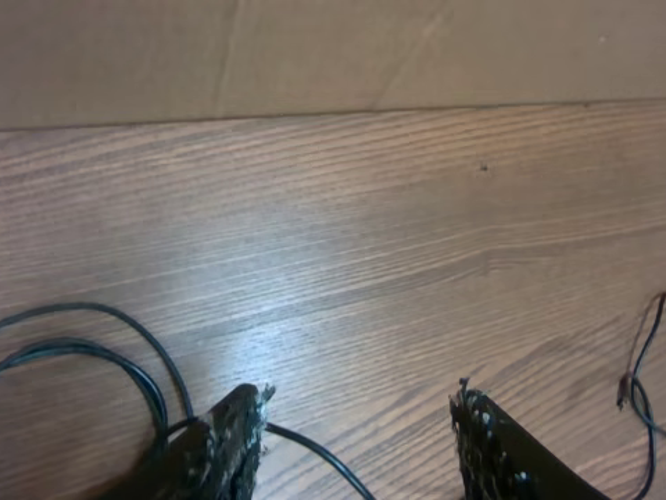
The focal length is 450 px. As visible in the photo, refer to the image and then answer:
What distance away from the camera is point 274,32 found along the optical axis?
0.975 ft

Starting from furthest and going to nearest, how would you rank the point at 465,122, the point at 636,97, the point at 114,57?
the point at 636,97
the point at 465,122
the point at 114,57

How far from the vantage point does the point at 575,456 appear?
415 mm

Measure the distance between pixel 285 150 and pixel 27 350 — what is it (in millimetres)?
234

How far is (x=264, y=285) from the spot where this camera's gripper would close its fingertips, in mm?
274

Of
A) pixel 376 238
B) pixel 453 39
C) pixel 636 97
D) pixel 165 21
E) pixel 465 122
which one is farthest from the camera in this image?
pixel 636 97

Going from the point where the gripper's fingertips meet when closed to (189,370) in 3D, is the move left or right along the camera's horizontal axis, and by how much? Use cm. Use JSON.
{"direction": "left", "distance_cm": 10.9}

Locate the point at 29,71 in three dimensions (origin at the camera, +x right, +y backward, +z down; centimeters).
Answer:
(-18.1, -28.3, -10.7)

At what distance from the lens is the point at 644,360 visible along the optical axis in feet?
1.55

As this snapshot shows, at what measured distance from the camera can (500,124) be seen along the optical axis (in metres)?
0.48

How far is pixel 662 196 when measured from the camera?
54.4 cm

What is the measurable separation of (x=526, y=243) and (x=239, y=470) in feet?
1.43

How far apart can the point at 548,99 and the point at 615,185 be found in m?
0.14

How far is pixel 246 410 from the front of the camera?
0.277 ft

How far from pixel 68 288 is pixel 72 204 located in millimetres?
60

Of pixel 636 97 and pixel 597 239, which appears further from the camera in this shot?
pixel 636 97

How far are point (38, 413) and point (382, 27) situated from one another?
0.34 metres

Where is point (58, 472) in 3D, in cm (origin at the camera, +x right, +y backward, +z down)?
(-17.2, -29.5, 14.1)

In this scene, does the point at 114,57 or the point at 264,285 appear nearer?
the point at 114,57

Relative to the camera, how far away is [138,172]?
353mm

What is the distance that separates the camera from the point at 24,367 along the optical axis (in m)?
0.30

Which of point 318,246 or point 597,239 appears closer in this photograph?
point 318,246

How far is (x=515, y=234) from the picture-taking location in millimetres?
454

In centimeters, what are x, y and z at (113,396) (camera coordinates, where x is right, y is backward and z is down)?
(-14.8, -31.4, 9.9)

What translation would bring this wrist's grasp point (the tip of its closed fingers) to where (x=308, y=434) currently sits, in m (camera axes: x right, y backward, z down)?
(-0.024, -0.252, 0.107)

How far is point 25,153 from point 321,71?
8.66 inches

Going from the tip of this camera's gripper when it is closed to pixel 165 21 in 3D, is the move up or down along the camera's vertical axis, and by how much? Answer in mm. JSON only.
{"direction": "up", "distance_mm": 166}
